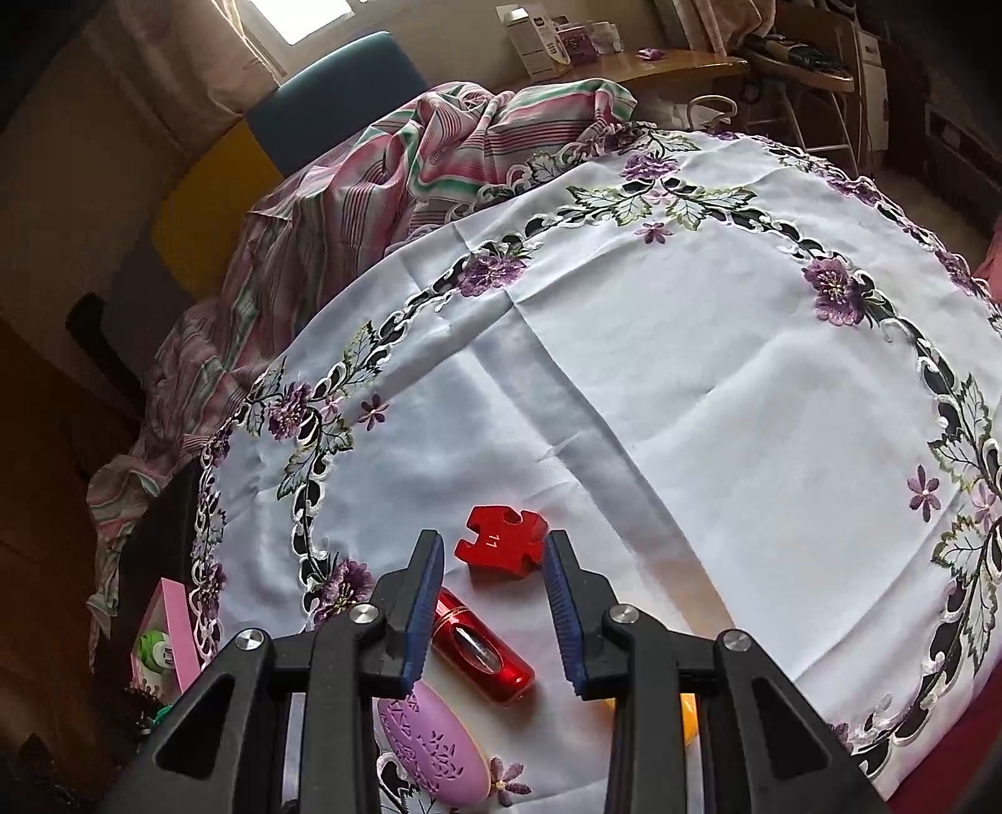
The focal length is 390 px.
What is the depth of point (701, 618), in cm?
13.8
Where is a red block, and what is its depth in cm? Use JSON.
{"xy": [509, 538], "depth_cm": 18.5}
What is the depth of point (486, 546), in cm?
18.8
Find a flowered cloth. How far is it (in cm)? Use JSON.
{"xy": [701, 351], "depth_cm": 19.9}
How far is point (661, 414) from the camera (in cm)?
19.3
